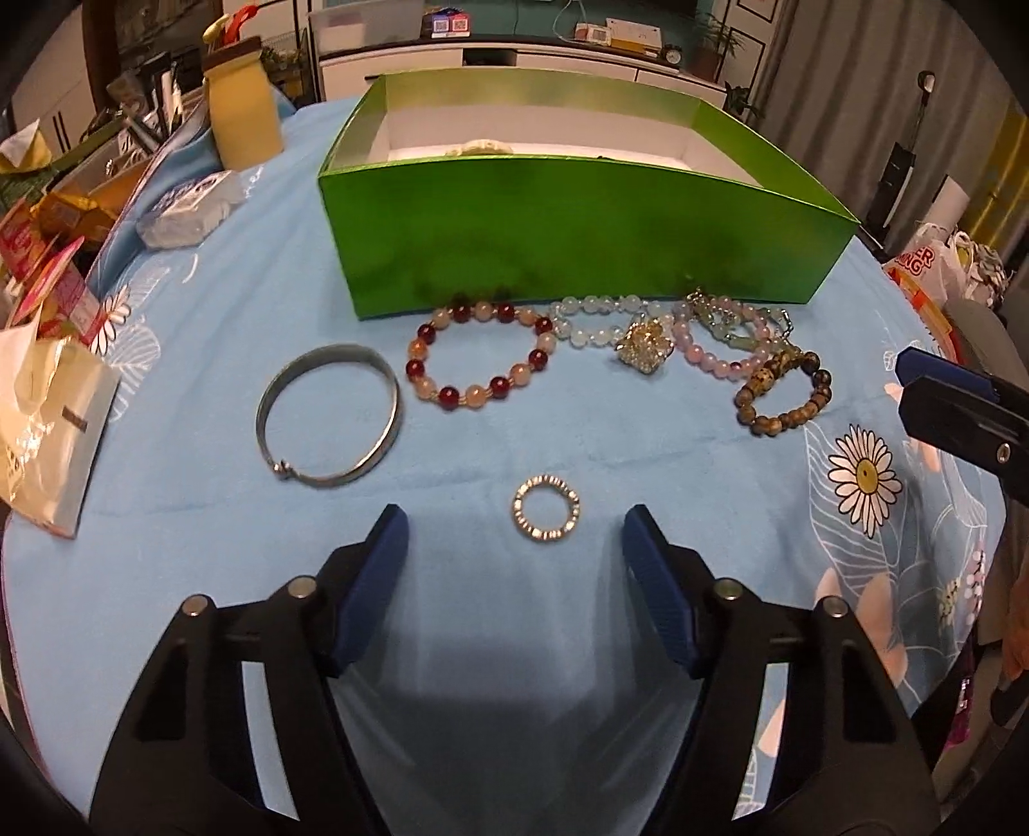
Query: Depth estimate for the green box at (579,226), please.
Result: Around 5.7 inches
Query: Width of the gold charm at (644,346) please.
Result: Around 0.8 inches
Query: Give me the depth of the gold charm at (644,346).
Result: Around 6.2 inches
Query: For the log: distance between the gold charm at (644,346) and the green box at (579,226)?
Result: Around 2.2 inches
